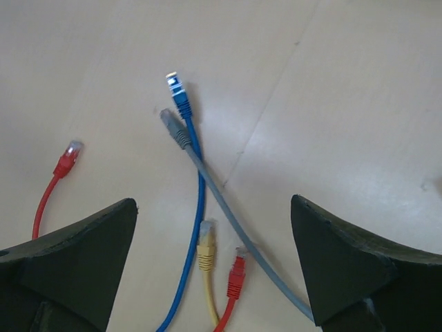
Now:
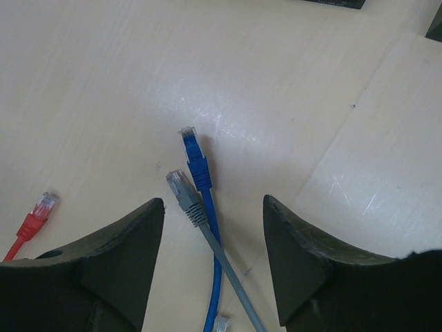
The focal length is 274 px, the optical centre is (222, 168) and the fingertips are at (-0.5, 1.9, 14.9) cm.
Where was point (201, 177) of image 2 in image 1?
[184, 107]
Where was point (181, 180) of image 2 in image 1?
[171, 115]
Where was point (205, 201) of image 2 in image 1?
[188, 126]
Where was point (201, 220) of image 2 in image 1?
[185, 142]
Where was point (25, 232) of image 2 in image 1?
[59, 171]
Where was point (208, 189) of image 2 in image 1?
[189, 116]
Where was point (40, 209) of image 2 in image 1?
[69, 153]
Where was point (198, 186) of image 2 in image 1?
[182, 114]
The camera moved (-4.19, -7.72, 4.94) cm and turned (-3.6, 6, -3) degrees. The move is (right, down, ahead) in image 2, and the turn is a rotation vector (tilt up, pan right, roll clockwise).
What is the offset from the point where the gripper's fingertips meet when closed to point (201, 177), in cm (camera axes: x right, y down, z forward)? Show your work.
Match in image 1: (184, 107)
Lens distortion: small
With the camera's turn undone = (184, 107) rotated by (3.6, -6, 3) degrees = (157, 84)
Shift in y = 84 − 177 = -93 px
Pixels from centre = 84 − 168 = -84 px
Depth = (focal length × move down − pixels from centre × move ahead) ÷ shift = (274 × (-7.72) − (-84) × 4.94) ÷ (-93) = (-2115.28 − (-414.96)) ÷ (-93) = -1700.32 ÷ (-93) = 18.3 cm
Right of the camera = (x − centre x) × depth ÷ focal length = (201 − 222) × 18.3 ÷ 274 = -1.4 cm
Down from the camera = (y − centre y) × depth ÷ focal length = (177 − 168) × 18.3 ÷ 274 = 0.6 cm
From the fingertips = (right, down, depth) − fingertips = (-1.4, 0.6, 18.3) − (-0.5, 1.9, 14.9) = (-0.9, -1.3, 3.4) cm
Between the fingers? no
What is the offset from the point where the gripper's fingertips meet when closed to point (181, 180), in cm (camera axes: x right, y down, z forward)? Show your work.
Match in image 1: (171, 115)
Lens distortion: small
With the camera's turn undone = (171, 115) rotated by (3.6, -6, 3) degrees = (143, 92)
Shift in y = 92 − 180 = -88 px
Pixels from centre = 92 − 168 = -76 px
Depth = (focal length × move down − pixels from centre × move ahead) ÷ shift = (274 × (-7.72) − (-76) × 4.94) ÷ (-88) = (-2115.28 − (-375.44)) ÷ (-88) = -1739.84 ÷ (-88) = 19.8 cm
Right of the camera = (x − centre x) × depth ÷ focal length = (181 − 222) × 19.8 ÷ 274 = -3.0 cm
Down from the camera = (y − centre y) × depth ÷ focal length = (180 − 168) × 19.8 ÷ 274 = 0.9 cm
From the fingertips = (right, down, depth) − fingertips = (-3.0, 0.9, 19.8) − (-0.5, 1.9, 14.9) = (-2.5, -1.0, 4.9) cm
Between the fingers? no
